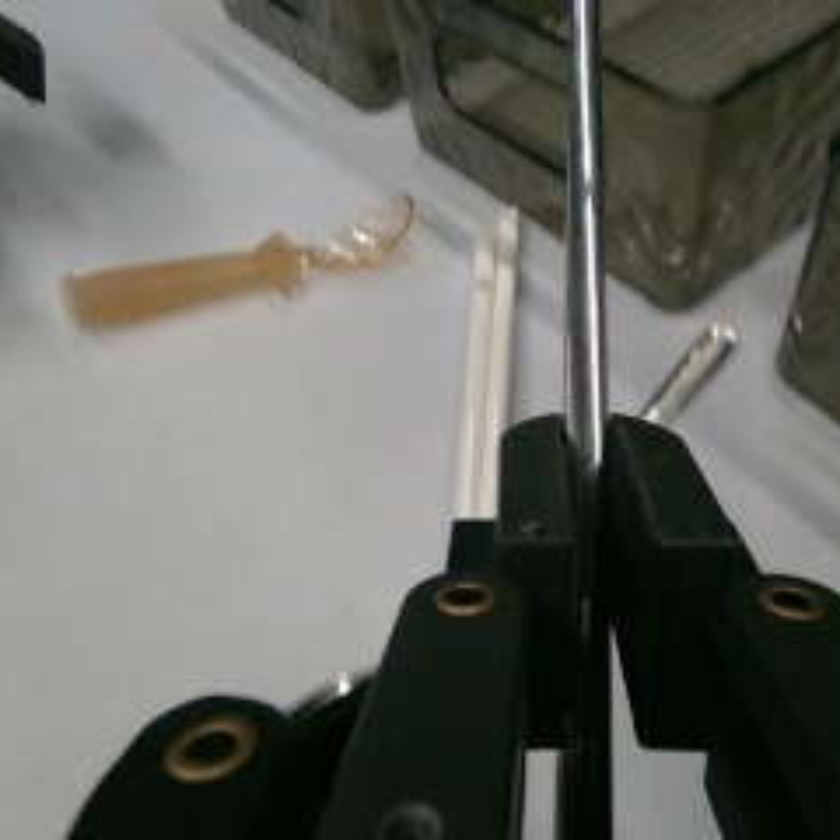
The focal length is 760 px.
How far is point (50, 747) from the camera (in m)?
0.188
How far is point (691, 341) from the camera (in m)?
0.241
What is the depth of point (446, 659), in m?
0.061
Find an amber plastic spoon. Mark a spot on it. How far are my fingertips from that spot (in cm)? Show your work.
Where the fingertips would meet: pixel (566, 464), depth ≈ 11.2 cm
Amber plastic spoon: pixel (204, 278), depth ≈ 27.1 cm
Forward = object depth − fingertip depth = 27.1 − 11.2 = 15.9 cm
Right of the fingertips ≈ -11.7 cm
Down from the fingertips ≈ -5.7 cm
Total distance = √(forward² + right² + down²) = √(15.9² + (-11.7)² + (-5.7)²) = 20.5 cm
